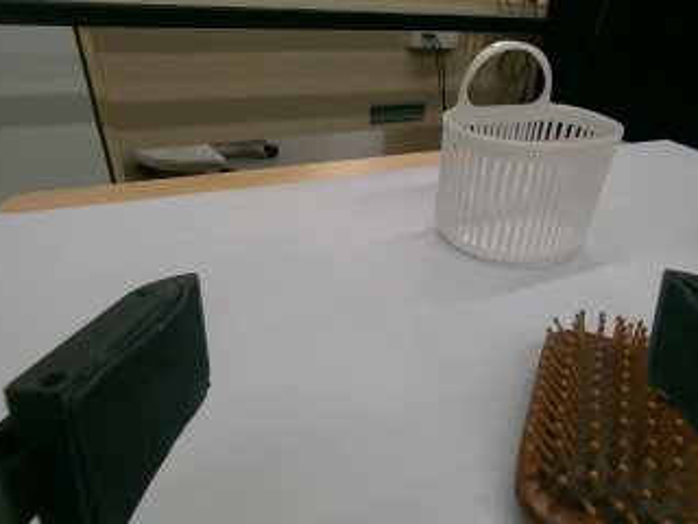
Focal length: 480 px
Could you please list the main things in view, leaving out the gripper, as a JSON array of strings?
["white basket with a handle", "brown hairbrush", "table with a white surface", "dark cables in the background"]
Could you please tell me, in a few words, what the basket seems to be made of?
It seems to be plastic.
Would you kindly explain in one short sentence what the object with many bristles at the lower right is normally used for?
It is normally used for brushing hair.
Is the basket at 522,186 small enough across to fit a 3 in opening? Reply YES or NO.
NO
